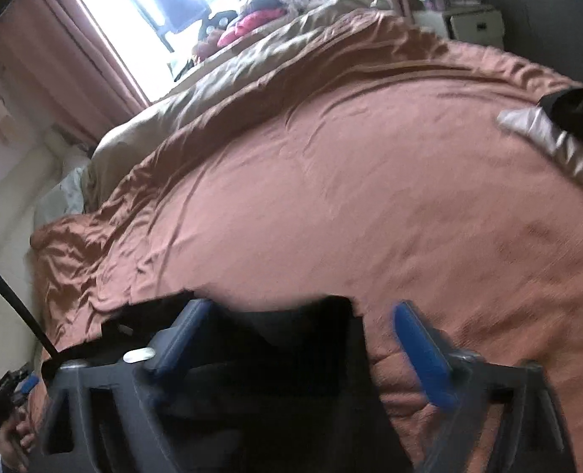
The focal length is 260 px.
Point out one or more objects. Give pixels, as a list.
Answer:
- white nightstand (469, 24)

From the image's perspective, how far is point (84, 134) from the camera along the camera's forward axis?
1.197 m

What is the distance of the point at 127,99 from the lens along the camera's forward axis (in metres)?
1.130

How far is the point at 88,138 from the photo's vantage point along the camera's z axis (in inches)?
48.12

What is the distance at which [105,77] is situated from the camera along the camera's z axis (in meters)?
0.991

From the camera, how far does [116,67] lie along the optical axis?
97.9 cm

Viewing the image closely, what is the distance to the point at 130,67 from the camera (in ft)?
3.529

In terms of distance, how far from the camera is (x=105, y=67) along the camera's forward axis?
3.121ft
